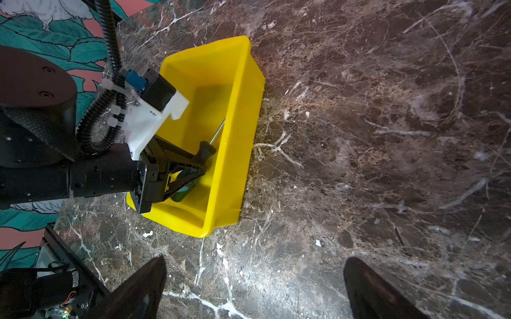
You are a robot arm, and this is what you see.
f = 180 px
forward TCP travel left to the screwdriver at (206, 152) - 20 centimetres
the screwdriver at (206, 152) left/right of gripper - left
